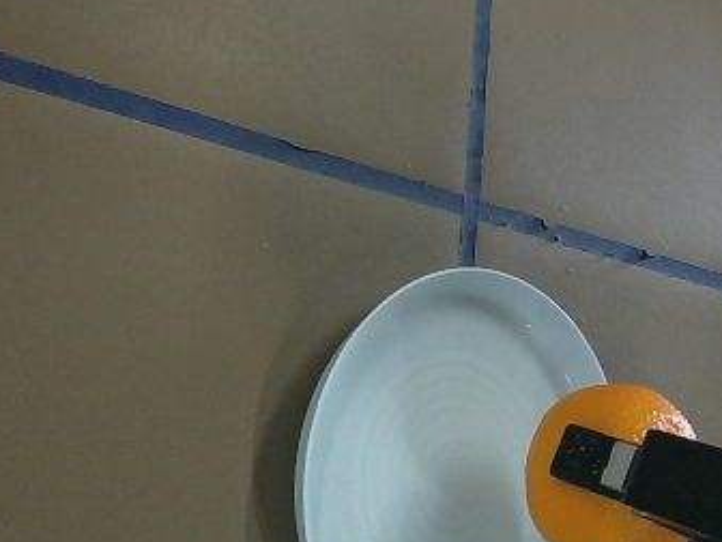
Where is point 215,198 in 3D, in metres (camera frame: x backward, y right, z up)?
(-0.395, -0.057, 0.029)

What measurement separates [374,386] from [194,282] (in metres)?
0.095

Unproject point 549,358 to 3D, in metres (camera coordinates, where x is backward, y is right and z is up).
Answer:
(-0.490, 0.092, -0.043)

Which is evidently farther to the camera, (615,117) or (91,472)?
(615,117)

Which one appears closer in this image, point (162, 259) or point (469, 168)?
point (162, 259)

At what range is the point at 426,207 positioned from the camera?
0.461m

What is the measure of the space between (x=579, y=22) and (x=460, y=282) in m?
0.180

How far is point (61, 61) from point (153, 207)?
6.2 cm

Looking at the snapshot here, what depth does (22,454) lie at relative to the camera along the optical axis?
341 millimetres

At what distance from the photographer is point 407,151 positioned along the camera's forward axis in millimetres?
457

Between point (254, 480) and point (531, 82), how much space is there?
0.250 metres

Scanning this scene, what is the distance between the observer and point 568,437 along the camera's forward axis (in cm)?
39.4

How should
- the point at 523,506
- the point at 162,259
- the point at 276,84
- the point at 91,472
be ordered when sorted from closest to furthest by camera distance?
the point at 91,472 < the point at 162,259 < the point at 276,84 < the point at 523,506

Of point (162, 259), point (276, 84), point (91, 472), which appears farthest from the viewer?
point (276, 84)

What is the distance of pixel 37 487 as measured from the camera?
34.3 centimetres

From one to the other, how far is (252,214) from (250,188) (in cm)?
1.1

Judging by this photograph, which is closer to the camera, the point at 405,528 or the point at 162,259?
the point at 162,259

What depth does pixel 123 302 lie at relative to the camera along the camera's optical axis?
36.8 cm

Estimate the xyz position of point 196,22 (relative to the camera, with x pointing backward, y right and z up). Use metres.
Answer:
(-0.397, -0.065, 0.099)

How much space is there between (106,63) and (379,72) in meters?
0.130

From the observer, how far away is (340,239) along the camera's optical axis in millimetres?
430

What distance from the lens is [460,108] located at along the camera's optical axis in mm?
479

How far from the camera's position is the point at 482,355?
1.538 ft
